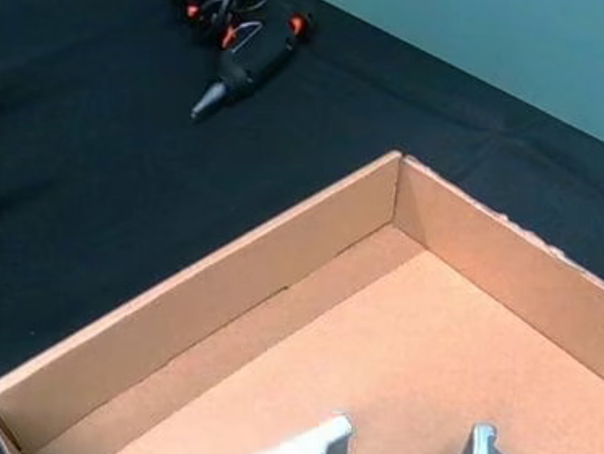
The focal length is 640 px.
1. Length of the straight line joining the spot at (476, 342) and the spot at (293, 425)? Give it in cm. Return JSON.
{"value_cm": 8.5}
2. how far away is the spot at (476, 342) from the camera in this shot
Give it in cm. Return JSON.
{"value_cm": 26.8}
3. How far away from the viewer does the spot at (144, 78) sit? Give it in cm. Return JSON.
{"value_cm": 41.3}
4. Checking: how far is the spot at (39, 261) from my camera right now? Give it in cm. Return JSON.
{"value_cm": 29.8}
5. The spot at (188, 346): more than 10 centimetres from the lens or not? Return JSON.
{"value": true}
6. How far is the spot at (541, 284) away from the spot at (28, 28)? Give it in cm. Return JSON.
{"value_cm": 39.5}
